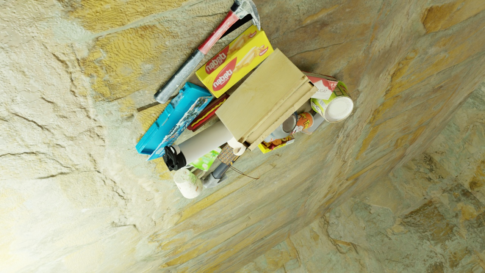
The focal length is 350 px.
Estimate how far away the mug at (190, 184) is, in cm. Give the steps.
Edge pixels: (185, 167), (186, 198)
True size across the line of sight ≈ 10.7 cm
Size in pixels = √((186 - 185)² + (198 - 167)²) = 31 px
Distance = focal length · true size / size in pixels = 350 · 10.7 / 31 = 120.8 cm
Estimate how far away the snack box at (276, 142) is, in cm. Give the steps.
Edge pixels: (259, 149), (293, 136)
True size across the line of sight ≈ 14.0 cm
Size in pixels = √((293 - 259)² + (149 - 136)²) = 36 px
Distance = focal length · true size / size in pixels = 350 · 14.0 / 36 = 136.1 cm
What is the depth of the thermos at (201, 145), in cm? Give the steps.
Edge pixels: (164, 162), (228, 130)
True size across the line of sight ≈ 21.0 cm
Size in pixels = √((228 - 164)² + (162 - 130)²) = 72 px
Distance = focal length · true size / size in pixels = 350 · 21.0 / 72 = 102.1 cm
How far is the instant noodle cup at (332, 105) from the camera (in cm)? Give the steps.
Edge pixels: (312, 109), (347, 88)
True size across the line of sight ≈ 14.8 cm
Size in pixels = √((347 - 312)² + (109 - 88)²) = 41 px
Distance = focal length · true size / size in pixels = 350 · 14.8 / 41 = 126.3 cm
